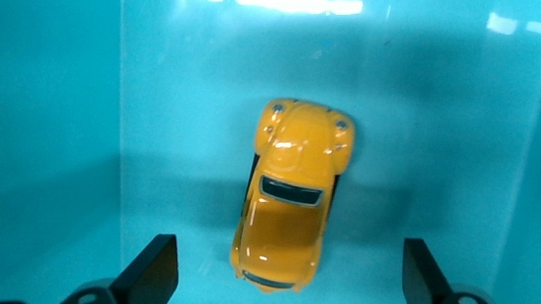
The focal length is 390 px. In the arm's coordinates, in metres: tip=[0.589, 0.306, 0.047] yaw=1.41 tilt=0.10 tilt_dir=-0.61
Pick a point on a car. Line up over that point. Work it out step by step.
Car: at (304, 140)
Going straight down, the gripper lands at: (295, 240)
Error right in the image ≈ 0.005 m
Error up in the image ≈ 0.047 m
Image right, in the arm's axes = (cos(yaw), sin(yaw)) = (cos(1.41), sin(1.41)) = (0.160, 0.987)
Image up, in the arm's axes = (-sin(yaw), cos(yaw)) = (-0.987, 0.160)
Move = error right · image right + error up · image up = 0.005 · (0.160, 0.987) + 0.047 · (-0.987, 0.160) = (-0.046, 0.012) m
Target = tip + move = (0.589, 0.306) + (-0.046, 0.012) = (0.543, 0.318) m
Length of the move = √((-0.046)² + 0.012²) = 0.048 m
Lined up before moving (within 0.02 m)? 0.048 ≥ 0.02, so no
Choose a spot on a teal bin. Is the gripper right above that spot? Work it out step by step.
Teal bin: at (511, 91)
Going straight down, the gripper lands at: (295, 240)
Error right in the image ≈ 0.109 m
Error up in the image ≈ 0.066 m
Image right, in the arm's axes = (cos(yaw), sin(yaw)) = (cos(1.41), sin(1.41)) = (0.160, 0.987)
Image up, in the arm's axes = (-sin(yaw), cos(yaw)) = (-0.987, 0.160)
Move = error right · image right + error up · image up = 0.109 · (0.160, 0.987) + 0.066 · (-0.987, 0.160) = (-0.048, 0.118) m
Target = tip + move = (0.589, 0.306) + (-0.048, 0.118) = (0.541, 0.424) m
Length of the move = √((-0.048)² + 0.118²) = 0.127 m
Lined up (within 0.02 m)? 0.127 ≥ 0.02, so no
